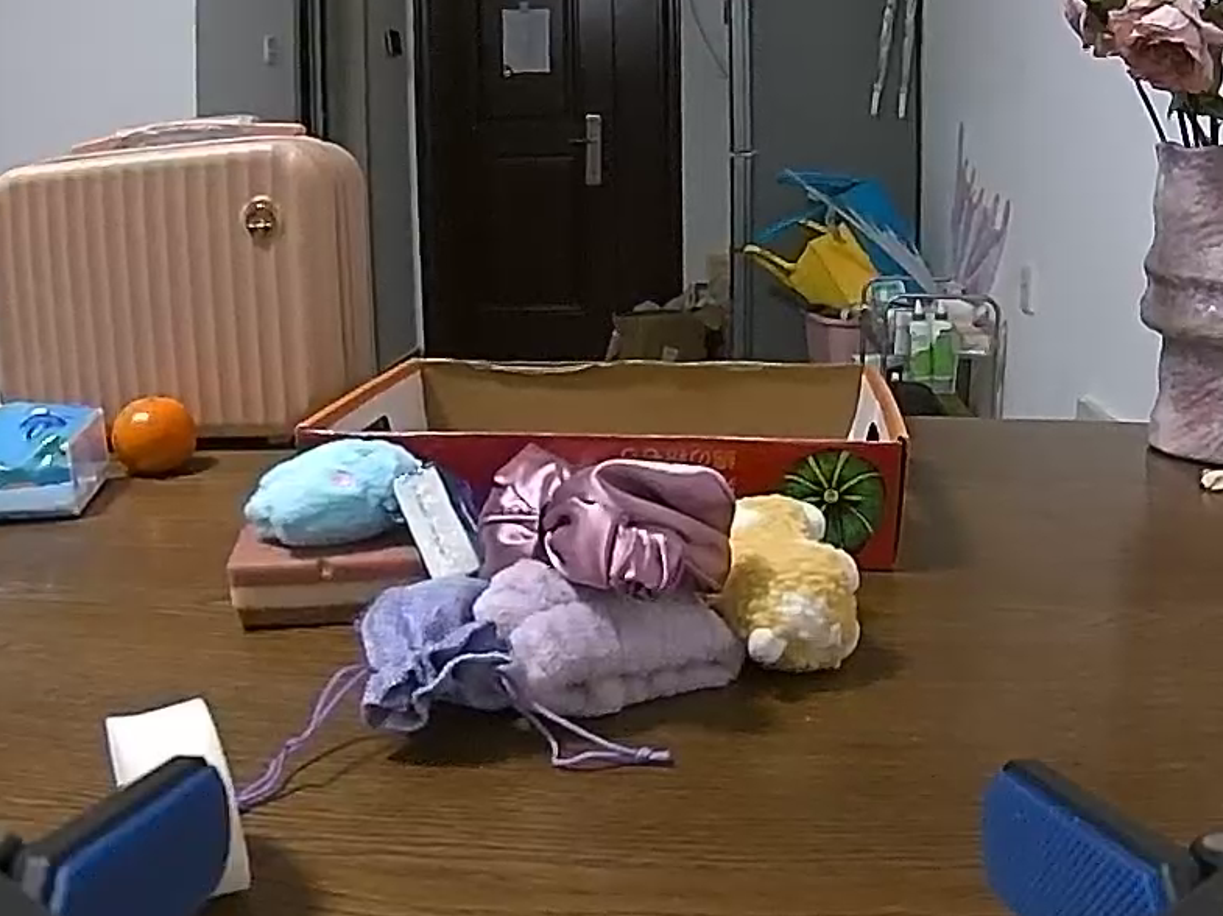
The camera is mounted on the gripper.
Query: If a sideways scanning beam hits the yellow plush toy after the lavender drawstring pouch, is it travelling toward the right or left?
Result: Right
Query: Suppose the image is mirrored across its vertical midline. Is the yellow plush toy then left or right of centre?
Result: Left
